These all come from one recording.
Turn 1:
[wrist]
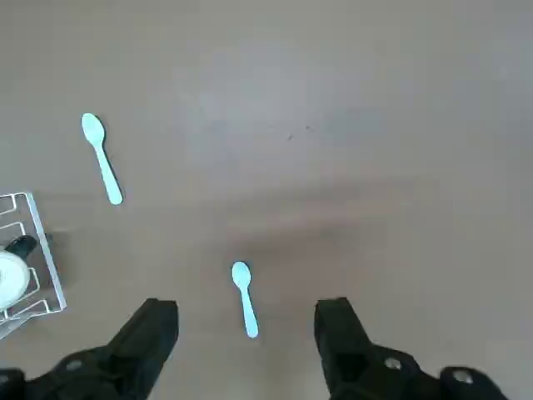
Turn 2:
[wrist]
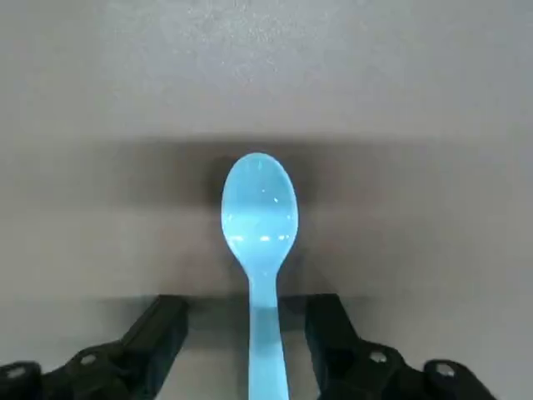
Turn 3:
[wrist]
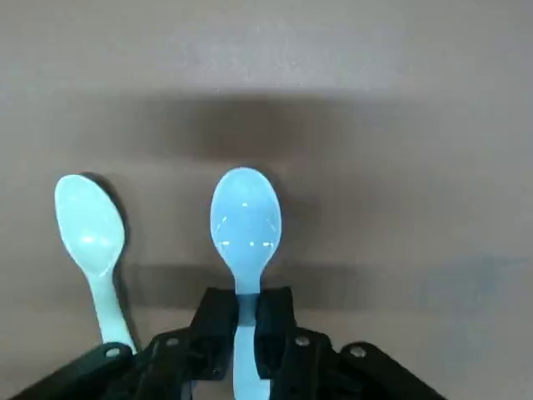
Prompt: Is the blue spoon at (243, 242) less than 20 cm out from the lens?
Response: yep

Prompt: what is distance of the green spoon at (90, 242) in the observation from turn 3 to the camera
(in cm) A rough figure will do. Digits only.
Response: 17

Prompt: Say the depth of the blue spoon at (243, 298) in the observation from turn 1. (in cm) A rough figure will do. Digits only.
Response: 60

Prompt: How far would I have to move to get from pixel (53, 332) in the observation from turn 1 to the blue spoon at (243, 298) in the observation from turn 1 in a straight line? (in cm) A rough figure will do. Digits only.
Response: 37

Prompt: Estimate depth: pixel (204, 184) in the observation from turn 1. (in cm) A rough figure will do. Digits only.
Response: 57

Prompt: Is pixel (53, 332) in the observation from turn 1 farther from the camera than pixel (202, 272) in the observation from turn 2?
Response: yep

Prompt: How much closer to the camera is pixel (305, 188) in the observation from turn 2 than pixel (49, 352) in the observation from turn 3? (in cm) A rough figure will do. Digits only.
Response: 6

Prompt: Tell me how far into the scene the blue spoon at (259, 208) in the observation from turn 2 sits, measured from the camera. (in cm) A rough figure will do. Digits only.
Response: 13

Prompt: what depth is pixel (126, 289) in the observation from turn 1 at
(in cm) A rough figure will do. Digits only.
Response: 60

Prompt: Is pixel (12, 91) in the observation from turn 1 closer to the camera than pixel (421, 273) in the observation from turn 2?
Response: nope

